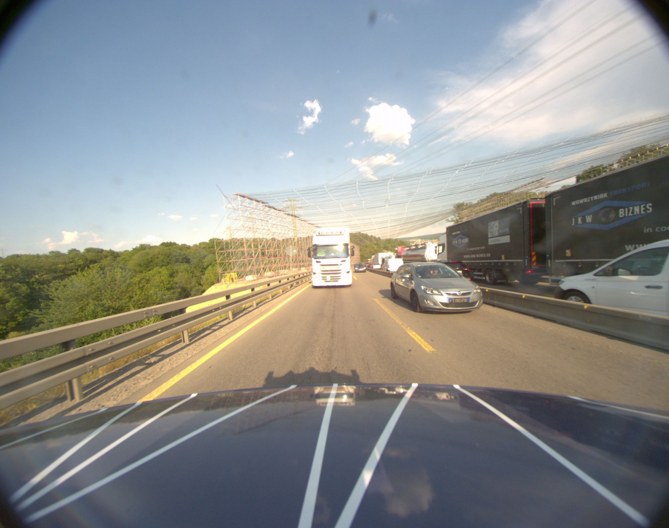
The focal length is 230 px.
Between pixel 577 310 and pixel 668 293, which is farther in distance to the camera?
pixel 577 310

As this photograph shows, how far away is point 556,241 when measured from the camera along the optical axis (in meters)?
9.40

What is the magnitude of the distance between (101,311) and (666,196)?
4569cm

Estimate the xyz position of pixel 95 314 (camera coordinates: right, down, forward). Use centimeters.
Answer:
(-3009, 600, 2945)

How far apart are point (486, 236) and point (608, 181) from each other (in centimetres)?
603

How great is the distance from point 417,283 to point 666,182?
6.54m

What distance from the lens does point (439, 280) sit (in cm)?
757

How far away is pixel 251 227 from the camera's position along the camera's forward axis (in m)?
45.5

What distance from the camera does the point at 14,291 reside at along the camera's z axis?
6046cm

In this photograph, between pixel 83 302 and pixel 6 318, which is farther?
pixel 6 318

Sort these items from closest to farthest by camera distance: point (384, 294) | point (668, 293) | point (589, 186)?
point (668, 293) < point (589, 186) < point (384, 294)

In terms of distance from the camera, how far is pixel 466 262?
15139 millimetres

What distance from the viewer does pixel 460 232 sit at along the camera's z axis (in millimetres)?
15716

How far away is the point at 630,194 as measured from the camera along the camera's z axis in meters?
6.67

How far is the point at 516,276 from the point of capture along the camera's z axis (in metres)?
12.2

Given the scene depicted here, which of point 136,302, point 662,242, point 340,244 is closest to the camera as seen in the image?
point 662,242

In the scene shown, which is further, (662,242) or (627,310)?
(662,242)

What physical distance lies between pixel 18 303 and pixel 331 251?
280 feet

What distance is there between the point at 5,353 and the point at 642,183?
66970mm

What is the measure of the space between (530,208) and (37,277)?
109m

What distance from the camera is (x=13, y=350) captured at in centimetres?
3591

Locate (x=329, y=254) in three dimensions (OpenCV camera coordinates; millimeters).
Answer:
(-423, -871, 16160)

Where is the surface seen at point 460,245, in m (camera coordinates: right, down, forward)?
(8.46, -1.47, 15.94)
